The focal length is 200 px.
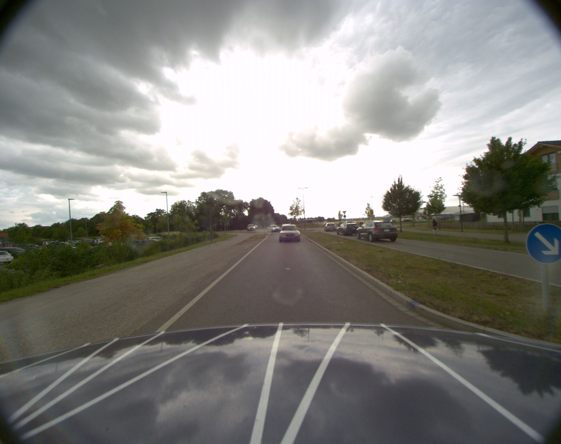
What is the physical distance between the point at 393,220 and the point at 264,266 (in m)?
85.4

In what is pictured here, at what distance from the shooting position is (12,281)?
825 centimetres

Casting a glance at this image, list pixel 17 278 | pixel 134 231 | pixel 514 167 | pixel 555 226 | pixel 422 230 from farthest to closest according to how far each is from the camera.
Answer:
pixel 422 230
pixel 555 226
pixel 134 231
pixel 514 167
pixel 17 278

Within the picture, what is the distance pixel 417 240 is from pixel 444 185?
59.7 ft

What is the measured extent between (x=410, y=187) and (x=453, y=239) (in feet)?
34.8

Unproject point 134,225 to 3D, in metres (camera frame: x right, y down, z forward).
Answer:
(-12.27, 0.14, 16.38)

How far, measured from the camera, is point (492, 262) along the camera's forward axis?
23.8 feet

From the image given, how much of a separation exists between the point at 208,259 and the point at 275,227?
28801 millimetres

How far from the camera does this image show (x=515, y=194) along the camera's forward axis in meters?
11.6

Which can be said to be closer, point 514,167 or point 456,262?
point 456,262

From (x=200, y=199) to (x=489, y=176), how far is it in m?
77.0

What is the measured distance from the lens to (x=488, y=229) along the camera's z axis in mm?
23379

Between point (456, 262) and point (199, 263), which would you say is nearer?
point (456, 262)

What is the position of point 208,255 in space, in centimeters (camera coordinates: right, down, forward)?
(-458, 193, 1232)

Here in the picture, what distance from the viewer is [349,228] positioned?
21.1 meters

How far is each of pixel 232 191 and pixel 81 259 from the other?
71.0 m

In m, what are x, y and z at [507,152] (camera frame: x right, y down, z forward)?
(14.63, -4.66, 12.77)

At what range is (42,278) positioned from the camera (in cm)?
846

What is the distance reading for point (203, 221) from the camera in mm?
76026

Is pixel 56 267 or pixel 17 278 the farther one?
pixel 56 267

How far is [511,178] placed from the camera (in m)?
11.7

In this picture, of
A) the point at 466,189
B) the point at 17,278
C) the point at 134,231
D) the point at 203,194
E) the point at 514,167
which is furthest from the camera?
the point at 203,194

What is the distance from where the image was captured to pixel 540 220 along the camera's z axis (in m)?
22.2
